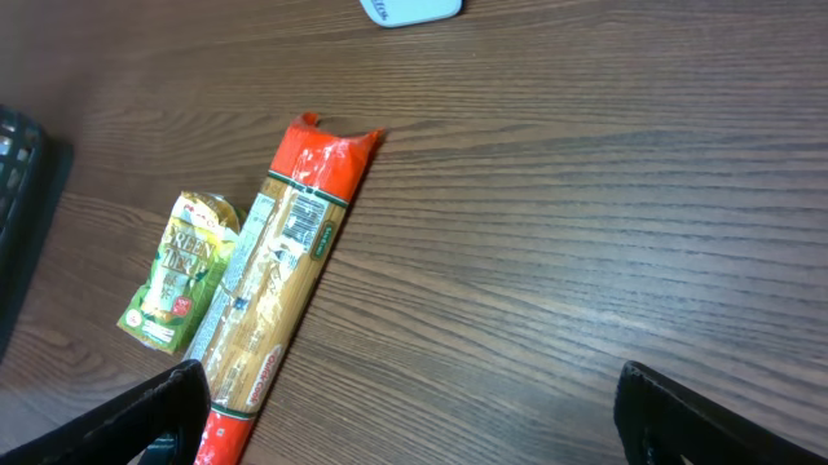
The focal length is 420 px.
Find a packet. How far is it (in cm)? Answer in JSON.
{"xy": [162, 317], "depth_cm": 34.3}
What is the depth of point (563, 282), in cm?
26.5
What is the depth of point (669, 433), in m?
0.076
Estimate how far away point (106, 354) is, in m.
0.437
